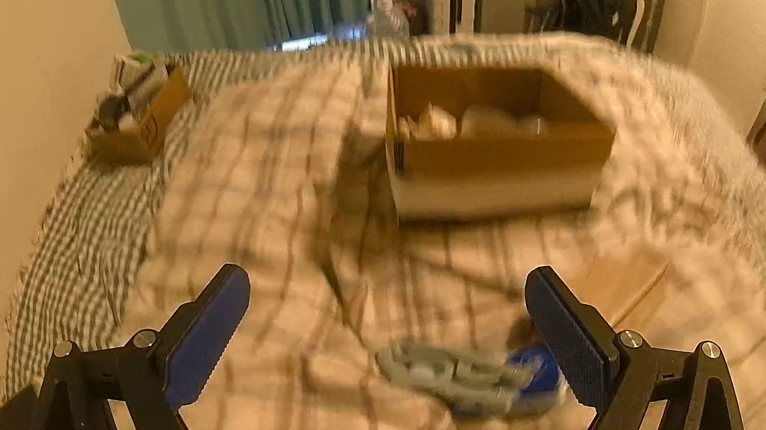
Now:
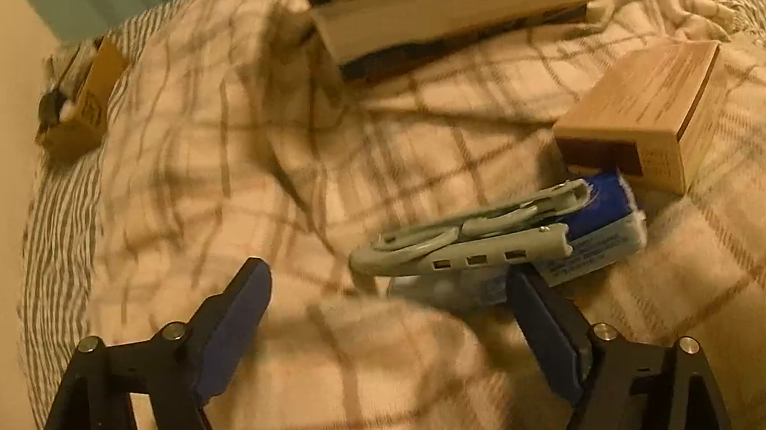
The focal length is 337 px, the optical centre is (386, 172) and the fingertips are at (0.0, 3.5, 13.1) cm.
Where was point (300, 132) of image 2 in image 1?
[355, 252]
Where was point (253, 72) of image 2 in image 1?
[329, 192]
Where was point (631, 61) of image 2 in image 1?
[604, 262]
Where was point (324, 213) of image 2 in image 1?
[361, 316]
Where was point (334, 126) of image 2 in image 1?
[379, 250]
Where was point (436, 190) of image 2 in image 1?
[444, 324]
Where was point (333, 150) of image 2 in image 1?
[375, 268]
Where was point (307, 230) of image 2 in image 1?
[342, 323]
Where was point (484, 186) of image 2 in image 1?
[476, 327]
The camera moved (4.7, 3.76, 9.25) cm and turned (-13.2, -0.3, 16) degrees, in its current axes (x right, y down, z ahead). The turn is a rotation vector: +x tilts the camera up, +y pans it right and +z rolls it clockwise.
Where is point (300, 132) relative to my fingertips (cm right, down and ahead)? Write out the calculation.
Same point in image 1: (355, 252)
Lens distortion: small
With the camera's turn undone = (355, 252) rotated by (13.2, 0.3, -16) degrees = (370, 179)
Shift in x = 370 - 300 = 70 px
Pixels from centre = 370 - 386 = -16 px
Depth = (focal length × move right - pixels from centre × move ahead) / shift = (337 × 4.7 - (-16) × 9.25) / 70 = (1583.9 - (-148)) / 70 = 1731.9 / 70 = 24.7 cm
Right of the camera = (x - centre x) × depth / focal length = (300 - 386) × 24.7 / 337 = -6.3 cm
Down from the camera = (y - centre y) × depth / focal length = (132 - 172) × 24.7 / 337 = -2.9 cm
Offset = (right, down, depth) - fingertips = (-6.3, -2.9, 24.7) - (0.0, 3.5, 13.1) = (-6.3, -6.4, 11.6) cm
Would closing now pinch that exact spot? no
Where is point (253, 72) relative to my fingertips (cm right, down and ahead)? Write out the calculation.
Same point in image 1: (329, 192)
Lens distortion: too large to triangulate
Depth ≈ 25.3 cm
Right of the camera ≈ -10.9 cm
Down from the camera ≈ -8.2 cm
Offset = (right, down, depth) - fingertips = (-10.9, -8.2, 25.3) - (0.0, 3.5, 13.1) = (-10.9, -11.7, 12.2) cm
Would closing now pinch that exact spot? no
